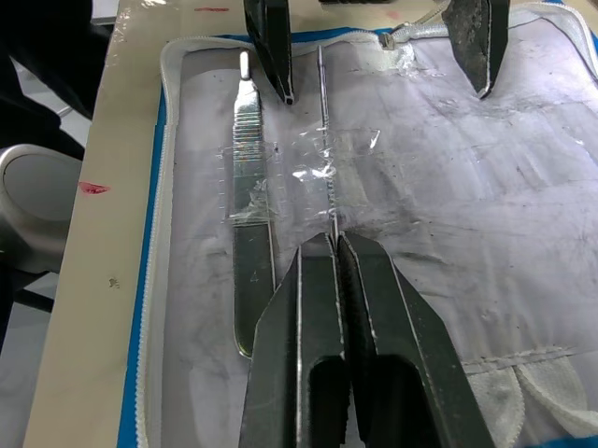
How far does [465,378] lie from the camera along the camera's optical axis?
0.055 meters

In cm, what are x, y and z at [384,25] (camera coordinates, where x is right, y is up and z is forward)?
(3.9, 8.9, 16.6)

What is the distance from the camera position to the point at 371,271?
7.4cm

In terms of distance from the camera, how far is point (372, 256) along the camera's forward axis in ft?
0.267

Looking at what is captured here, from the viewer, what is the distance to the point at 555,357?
3.54 inches

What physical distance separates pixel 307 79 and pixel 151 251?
8.8 centimetres

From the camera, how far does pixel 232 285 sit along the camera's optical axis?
0.322 feet

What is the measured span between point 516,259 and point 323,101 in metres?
0.084

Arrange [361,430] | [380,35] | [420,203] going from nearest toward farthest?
[361,430] → [420,203] → [380,35]

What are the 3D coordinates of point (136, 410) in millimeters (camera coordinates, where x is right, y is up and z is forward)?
(-37, -43, 82)

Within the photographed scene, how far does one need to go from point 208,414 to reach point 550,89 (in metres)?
0.161

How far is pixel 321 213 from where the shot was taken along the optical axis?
10.9 cm

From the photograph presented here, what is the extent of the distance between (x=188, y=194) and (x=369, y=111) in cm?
7.1

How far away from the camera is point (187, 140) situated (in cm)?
12.5

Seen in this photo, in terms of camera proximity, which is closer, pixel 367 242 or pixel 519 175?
pixel 367 242

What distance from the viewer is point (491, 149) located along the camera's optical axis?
4.89 inches

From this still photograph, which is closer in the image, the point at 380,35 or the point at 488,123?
the point at 488,123

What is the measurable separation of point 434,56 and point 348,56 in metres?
0.037

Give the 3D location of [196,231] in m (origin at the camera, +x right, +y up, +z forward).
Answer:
(-0.030, -0.003, 0.107)

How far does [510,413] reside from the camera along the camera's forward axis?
0.275ft

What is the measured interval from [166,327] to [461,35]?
15.3cm

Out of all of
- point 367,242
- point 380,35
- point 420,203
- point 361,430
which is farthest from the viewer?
point 380,35

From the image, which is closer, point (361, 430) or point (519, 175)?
point (361, 430)
